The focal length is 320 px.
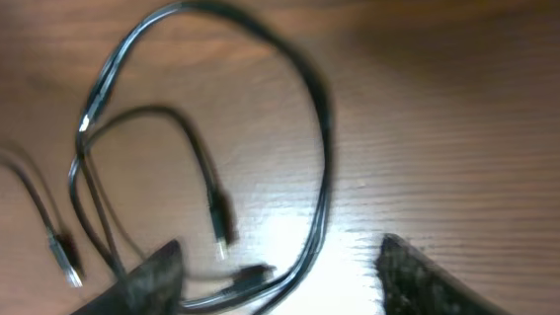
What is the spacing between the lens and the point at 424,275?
7.1cm

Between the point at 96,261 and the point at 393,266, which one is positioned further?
the point at 96,261

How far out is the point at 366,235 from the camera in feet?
0.63

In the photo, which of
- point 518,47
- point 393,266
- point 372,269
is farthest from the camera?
point 372,269

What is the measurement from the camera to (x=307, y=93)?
0.607 ft

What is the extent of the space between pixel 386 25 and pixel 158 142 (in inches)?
6.21

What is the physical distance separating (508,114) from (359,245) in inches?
4.15

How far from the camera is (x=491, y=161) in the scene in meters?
0.17

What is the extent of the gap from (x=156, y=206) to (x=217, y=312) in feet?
0.28

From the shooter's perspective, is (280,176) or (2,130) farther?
(2,130)

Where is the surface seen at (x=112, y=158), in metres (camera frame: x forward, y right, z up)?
(0.227, -0.121, -0.001)

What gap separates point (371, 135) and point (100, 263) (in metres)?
0.23

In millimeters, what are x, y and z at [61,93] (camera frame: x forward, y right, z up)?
(228, -159, 47)

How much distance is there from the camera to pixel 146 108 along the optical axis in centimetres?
21.3

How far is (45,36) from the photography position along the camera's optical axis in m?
0.22

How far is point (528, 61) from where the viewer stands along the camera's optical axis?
0.16m

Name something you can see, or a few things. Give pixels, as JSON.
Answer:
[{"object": "black cables", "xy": [327, 150]}]

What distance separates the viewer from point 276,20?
0.597 ft
